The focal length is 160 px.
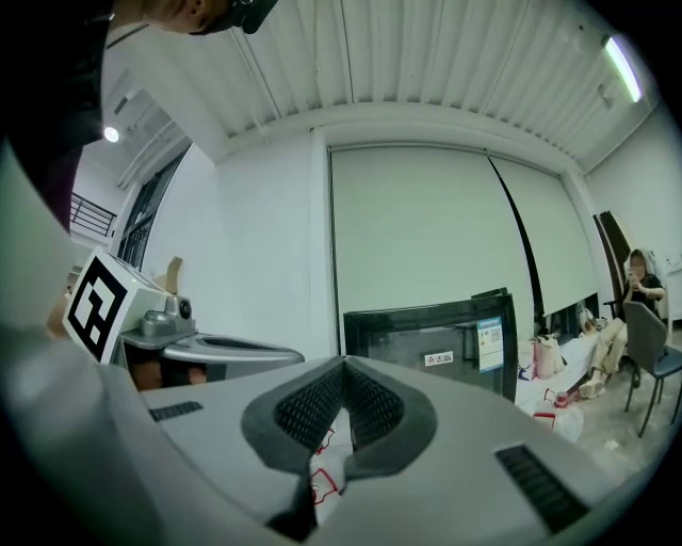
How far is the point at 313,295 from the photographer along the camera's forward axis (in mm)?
870

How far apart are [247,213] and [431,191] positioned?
5.073ft

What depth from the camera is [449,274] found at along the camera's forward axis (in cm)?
102.9

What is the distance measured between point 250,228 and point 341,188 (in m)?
0.813

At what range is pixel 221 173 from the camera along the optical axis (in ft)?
4.485

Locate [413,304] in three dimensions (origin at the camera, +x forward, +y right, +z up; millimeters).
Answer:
(1001, 457, -186)

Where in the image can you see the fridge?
[437,335]

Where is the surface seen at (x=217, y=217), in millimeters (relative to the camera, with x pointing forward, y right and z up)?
(1213, -1159, 543)

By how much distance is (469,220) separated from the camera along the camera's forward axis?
111.0cm

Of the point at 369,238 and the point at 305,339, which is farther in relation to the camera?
the point at 369,238

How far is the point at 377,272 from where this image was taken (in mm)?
1074

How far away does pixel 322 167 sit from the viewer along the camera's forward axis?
44.04 inches

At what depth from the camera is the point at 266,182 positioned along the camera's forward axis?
120.4 centimetres

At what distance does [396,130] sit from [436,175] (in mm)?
617

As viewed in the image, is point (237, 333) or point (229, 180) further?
point (229, 180)

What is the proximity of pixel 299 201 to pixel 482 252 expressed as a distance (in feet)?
4.777

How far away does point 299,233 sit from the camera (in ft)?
3.307
